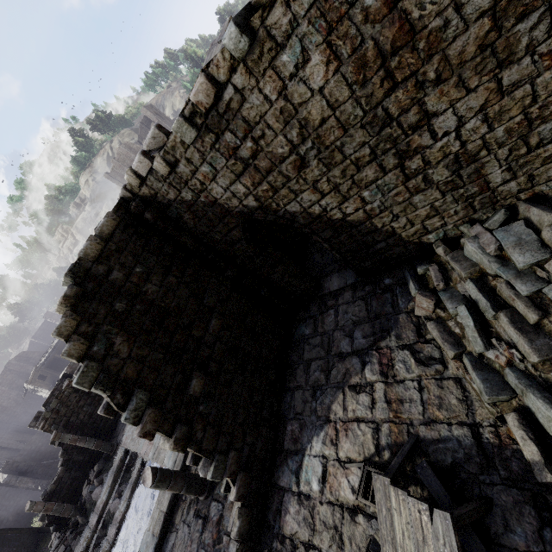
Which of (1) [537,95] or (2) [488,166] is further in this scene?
(2) [488,166]

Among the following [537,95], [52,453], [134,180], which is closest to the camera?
[537,95]

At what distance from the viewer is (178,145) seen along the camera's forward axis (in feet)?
19.8

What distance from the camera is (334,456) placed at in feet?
21.8

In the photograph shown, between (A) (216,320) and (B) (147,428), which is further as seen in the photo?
(A) (216,320)

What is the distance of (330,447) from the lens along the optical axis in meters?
6.84

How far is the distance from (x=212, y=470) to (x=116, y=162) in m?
83.4

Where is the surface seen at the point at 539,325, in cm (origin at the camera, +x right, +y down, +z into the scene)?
(420, 79, 439)

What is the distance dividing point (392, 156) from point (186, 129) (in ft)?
13.5

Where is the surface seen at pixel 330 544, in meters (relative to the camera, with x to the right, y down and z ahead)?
(1.14, 5.57, 5.72)

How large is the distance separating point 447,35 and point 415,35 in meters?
0.42

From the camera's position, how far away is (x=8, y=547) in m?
25.2

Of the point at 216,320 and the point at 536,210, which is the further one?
the point at 216,320

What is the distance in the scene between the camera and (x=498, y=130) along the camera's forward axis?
15.2 feet

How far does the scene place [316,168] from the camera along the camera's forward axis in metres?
5.83

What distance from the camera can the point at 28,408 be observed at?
48.8 metres

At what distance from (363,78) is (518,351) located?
506 cm

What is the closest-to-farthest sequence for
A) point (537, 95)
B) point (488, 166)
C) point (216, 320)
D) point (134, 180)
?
point (537, 95) → point (488, 166) → point (134, 180) → point (216, 320)

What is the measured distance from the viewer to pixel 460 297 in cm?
561

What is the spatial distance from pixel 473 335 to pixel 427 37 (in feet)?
15.9

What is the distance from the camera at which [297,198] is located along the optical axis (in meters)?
6.59

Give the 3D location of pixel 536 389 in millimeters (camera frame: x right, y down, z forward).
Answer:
(3938, 1718, 4180)

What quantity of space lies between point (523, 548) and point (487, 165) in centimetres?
601
